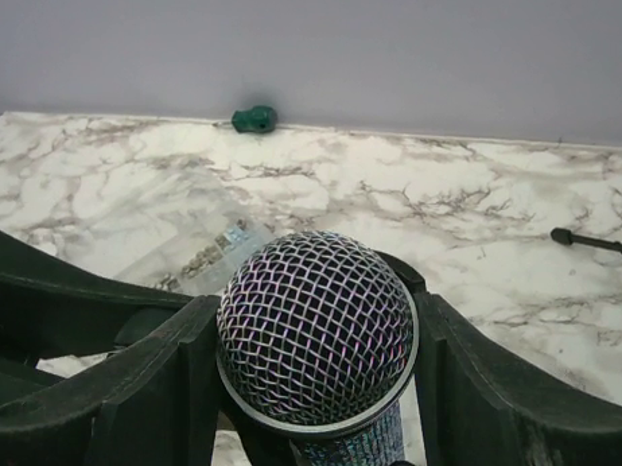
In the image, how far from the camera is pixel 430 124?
2.121ft

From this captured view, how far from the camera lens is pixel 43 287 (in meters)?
0.167

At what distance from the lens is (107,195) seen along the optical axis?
0.715 m

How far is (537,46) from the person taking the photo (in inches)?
20.42

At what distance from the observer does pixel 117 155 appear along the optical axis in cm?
76.3

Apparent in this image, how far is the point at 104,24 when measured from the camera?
27.11 inches

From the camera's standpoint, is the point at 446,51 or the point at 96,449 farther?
the point at 446,51

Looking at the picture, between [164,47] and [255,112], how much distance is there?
139 millimetres

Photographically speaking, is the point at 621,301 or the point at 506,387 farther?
the point at 621,301

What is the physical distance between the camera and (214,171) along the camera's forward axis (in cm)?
69.5

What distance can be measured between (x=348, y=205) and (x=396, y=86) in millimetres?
152

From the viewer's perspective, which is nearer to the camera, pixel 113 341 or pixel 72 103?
pixel 113 341

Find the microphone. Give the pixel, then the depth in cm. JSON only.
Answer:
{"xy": [317, 315], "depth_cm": 11.8}

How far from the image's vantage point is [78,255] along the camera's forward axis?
0.661m

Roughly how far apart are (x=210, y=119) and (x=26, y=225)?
283mm

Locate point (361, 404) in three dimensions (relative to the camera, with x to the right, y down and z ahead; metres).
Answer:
(0.011, 0.039, 0.119)

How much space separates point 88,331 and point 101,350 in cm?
1.4

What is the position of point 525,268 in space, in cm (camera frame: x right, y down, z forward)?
(21.2, 3.5, 50.9)
